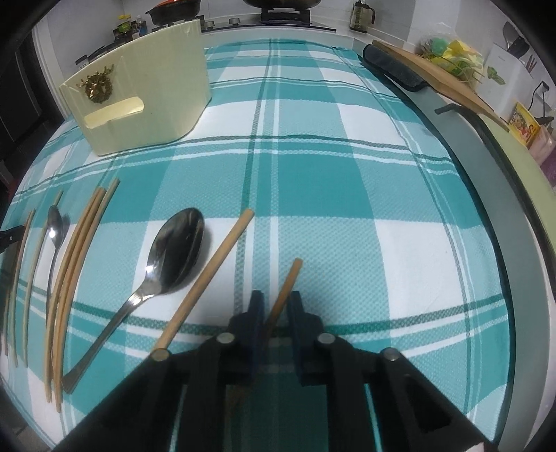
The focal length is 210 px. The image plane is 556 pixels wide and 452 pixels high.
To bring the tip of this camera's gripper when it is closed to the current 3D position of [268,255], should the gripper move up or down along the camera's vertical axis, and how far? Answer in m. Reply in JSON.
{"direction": "up", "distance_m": 0.027}

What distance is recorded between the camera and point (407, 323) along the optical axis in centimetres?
11.4

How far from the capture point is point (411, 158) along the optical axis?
185 mm

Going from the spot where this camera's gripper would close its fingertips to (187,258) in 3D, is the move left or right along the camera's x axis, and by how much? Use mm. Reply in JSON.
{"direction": "left", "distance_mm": 52}

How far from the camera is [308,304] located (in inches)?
4.85

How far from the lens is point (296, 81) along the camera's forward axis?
0.859 ft

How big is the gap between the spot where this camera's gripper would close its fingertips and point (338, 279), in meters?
0.041

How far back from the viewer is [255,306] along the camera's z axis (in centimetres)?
10.4

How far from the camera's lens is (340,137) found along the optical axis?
7.64 inches

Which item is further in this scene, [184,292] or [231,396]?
[184,292]

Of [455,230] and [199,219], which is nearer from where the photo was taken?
[199,219]

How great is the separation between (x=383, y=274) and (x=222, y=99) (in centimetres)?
27.3

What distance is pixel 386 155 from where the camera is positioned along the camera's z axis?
0.184m

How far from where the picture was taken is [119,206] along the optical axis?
6.19 inches

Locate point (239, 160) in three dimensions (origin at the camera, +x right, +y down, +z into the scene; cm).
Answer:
(-3.1, -7.1, 17.7)

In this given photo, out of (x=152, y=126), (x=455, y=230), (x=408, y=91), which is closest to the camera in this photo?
(x=455, y=230)

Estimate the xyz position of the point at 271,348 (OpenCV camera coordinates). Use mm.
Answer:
(-2, 62, 112)

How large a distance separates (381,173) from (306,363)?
6.82 inches

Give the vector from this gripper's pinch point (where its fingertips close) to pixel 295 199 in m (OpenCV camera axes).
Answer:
(0.014, -0.067, 0.028)

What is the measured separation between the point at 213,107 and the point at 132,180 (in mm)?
135

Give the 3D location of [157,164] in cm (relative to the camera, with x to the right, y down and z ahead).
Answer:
(-11.6, -7.5, 17.9)

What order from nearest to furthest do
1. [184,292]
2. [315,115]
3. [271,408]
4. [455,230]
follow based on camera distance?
[271,408], [184,292], [455,230], [315,115]

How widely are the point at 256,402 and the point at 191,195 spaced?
0.507ft

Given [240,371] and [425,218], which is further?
[425,218]

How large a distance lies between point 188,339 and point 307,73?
0.404m

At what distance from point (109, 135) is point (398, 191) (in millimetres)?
309

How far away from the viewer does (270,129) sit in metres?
0.197
